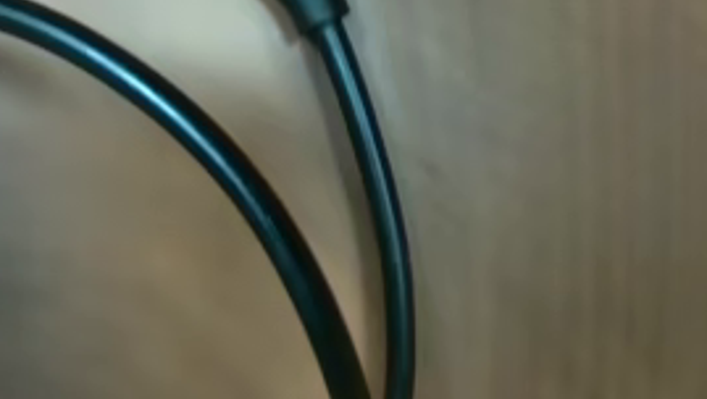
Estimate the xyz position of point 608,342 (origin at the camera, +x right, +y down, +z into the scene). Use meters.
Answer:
(0.037, 0.021, 0.122)

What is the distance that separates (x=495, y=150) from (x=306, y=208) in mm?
28

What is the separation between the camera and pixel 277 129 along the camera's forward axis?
109 mm

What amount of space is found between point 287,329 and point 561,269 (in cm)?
4.0

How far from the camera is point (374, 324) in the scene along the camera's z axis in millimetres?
115

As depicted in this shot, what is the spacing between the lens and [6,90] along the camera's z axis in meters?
0.104

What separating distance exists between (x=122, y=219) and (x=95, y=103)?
1.4cm

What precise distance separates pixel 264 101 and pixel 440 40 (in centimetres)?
2.6

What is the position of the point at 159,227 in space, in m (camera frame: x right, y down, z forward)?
(-0.024, 0.003, 0.107)

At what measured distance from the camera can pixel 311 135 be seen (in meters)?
0.110

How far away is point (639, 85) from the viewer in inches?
4.81

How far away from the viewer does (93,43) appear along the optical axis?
0.088 metres

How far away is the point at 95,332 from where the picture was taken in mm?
107

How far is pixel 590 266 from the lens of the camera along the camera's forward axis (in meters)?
0.121

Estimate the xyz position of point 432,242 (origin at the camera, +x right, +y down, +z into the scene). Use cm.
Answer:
(1.1, 0.6, 11.6)

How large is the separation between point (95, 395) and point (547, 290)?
6.2cm

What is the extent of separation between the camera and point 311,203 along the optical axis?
0.110m
